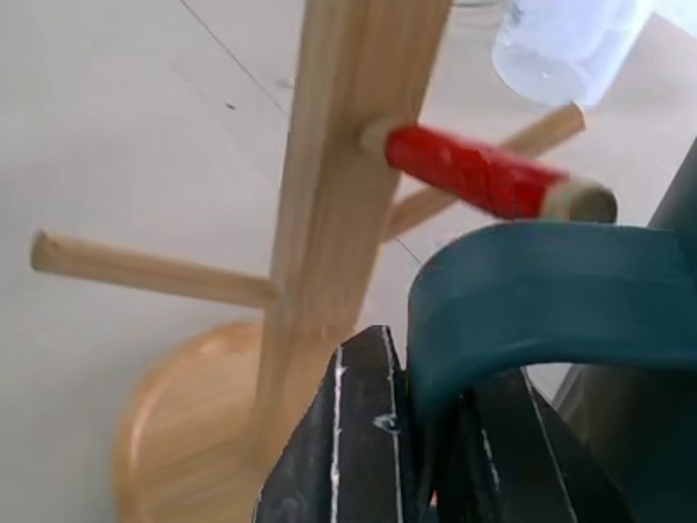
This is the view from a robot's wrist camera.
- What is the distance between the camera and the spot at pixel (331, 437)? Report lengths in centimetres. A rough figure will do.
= 7
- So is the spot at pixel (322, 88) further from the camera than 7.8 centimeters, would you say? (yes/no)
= yes
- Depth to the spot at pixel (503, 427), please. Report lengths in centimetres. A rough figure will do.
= 7
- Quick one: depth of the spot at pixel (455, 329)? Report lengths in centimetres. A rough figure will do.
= 7
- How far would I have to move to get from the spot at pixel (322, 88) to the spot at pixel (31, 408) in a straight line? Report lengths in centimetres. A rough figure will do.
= 19
